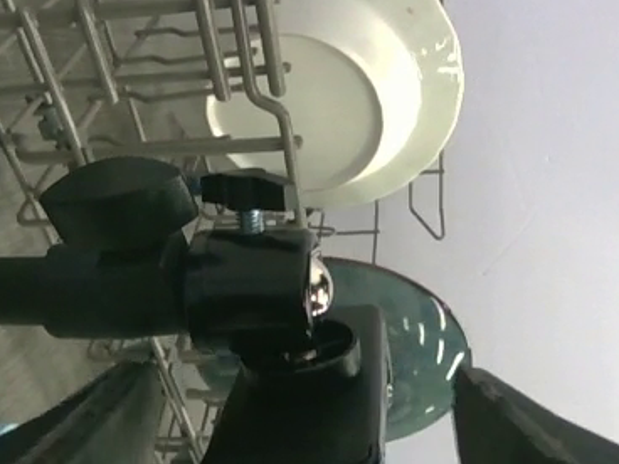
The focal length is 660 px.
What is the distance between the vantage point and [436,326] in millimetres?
445

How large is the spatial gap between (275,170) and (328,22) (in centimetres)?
10.9

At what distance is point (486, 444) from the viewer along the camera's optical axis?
112 mm

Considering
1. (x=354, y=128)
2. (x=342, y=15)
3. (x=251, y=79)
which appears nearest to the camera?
(x=251, y=79)

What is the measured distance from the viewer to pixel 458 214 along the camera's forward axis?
2.822 feet

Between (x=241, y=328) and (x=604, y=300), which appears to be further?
(x=604, y=300)

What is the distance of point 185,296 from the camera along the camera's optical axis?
5.16 inches

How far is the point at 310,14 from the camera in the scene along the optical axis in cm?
39.1

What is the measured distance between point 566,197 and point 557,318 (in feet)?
0.54

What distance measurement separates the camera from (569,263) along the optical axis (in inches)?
33.72

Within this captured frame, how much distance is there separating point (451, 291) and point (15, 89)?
2.365 feet

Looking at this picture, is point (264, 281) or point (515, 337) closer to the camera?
point (264, 281)

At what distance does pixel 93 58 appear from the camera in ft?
0.75

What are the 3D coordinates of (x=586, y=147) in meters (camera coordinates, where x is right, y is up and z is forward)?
(0.342, 0.104, 0.820)

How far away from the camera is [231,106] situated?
432mm

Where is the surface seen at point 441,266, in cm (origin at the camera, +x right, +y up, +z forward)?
(17.6, -4.7, 88.0)

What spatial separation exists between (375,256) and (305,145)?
0.46 meters

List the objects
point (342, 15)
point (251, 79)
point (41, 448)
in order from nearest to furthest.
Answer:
1. point (41, 448)
2. point (251, 79)
3. point (342, 15)

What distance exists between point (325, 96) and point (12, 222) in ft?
0.64

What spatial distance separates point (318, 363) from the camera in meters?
0.14

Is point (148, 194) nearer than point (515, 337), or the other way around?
point (148, 194)

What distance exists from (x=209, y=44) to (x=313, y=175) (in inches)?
9.29

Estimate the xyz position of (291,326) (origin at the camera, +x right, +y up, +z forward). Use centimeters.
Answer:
(-0.3, -1.9, 13.1)
